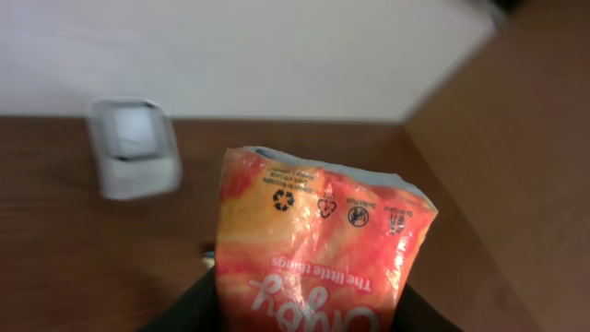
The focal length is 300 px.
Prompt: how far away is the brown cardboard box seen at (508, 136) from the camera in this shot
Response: 73.9 centimetres

